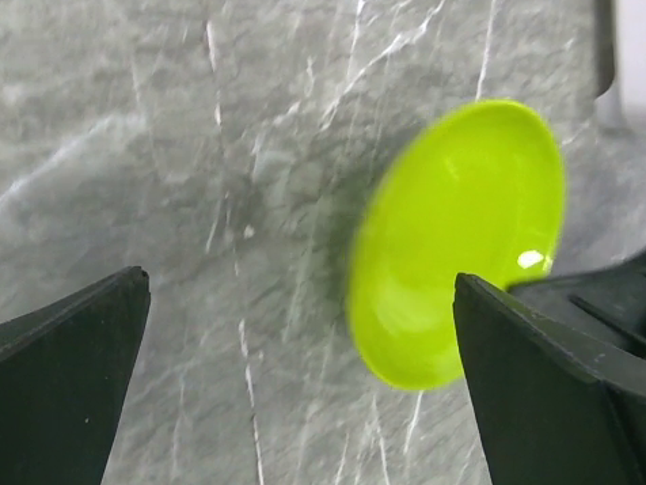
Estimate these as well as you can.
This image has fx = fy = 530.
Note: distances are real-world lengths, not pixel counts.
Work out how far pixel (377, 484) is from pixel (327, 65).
~24.0 cm
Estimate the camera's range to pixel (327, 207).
~28.0 cm
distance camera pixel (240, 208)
~25.1 cm
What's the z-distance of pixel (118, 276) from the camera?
~13.4 cm
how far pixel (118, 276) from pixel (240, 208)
~12.0 cm
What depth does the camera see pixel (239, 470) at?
~26.2 cm
